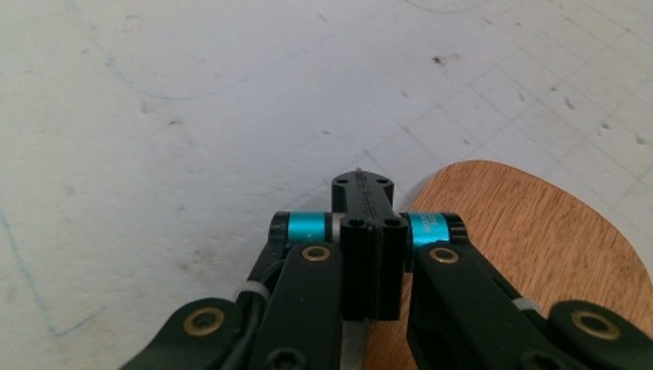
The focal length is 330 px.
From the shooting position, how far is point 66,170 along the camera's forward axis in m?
0.112

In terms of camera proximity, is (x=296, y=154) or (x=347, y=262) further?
(x=296, y=154)

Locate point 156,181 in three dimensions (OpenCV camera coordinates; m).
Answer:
(-0.057, -0.001, 0.113)

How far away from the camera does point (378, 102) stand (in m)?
0.136

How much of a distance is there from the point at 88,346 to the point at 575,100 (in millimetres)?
198

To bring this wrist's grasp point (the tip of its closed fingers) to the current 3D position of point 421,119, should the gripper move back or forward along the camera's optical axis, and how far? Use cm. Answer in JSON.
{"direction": "forward", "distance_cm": 2.1}

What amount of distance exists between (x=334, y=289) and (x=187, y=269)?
60mm

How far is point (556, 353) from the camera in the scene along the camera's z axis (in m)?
0.047

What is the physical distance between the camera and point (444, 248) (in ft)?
0.233

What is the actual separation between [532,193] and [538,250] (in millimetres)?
19

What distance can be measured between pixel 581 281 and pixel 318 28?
0.455 feet

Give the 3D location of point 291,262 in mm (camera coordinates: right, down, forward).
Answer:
(-7, 16, 67)

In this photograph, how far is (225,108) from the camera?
0.424 ft

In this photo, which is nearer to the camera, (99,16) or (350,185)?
(350,185)

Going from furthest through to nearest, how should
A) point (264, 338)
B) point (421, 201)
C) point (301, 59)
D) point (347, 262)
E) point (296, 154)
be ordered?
point (301, 59) > point (296, 154) > point (421, 201) > point (347, 262) > point (264, 338)

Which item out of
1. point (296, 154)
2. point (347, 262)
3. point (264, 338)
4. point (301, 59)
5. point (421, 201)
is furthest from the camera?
point (301, 59)

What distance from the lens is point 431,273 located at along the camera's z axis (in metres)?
0.064

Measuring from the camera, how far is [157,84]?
0.133 meters

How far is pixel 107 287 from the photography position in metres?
0.096

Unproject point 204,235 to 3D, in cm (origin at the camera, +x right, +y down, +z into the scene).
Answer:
(-3.8, 1.6, 10.5)

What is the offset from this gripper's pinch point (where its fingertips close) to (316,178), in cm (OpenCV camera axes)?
(-1.4, -0.9, 0.5)

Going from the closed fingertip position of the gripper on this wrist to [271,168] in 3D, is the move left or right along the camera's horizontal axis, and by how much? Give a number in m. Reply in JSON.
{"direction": "left", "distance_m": 0.030}

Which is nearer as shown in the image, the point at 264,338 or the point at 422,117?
the point at 264,338

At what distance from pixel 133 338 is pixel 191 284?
0.020m

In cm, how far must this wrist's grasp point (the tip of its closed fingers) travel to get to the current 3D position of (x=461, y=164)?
4.3

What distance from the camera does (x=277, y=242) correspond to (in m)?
0.081

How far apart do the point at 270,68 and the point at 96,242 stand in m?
0.091
